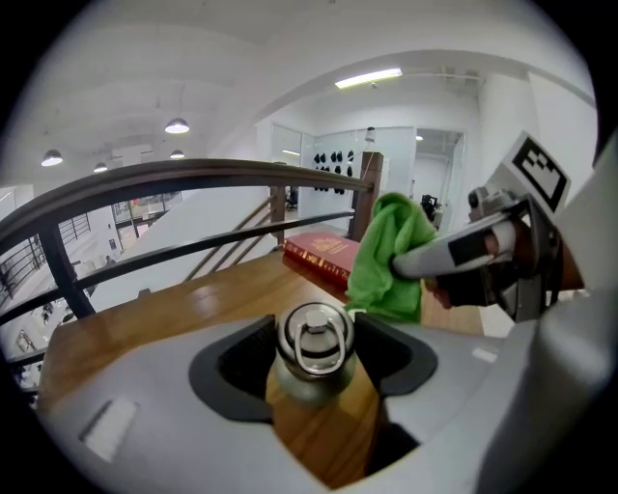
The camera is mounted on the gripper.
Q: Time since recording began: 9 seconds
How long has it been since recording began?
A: 9 seconds
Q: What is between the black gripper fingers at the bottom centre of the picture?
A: It is a metal can with a ring on its top.
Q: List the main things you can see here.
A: Metal can, green cloth, red box, grippers, wooden surface, railing, ceiling lights
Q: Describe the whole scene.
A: A gripper holds a metal can with a ring on top, above a wooden surface beside a dark railing. On the right, a second gripper holds a green cloth near a red box-like object. Behind them is a bright white interior with ceiling lights and hanging lamps.
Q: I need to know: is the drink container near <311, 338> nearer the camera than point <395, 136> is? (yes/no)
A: Yes.
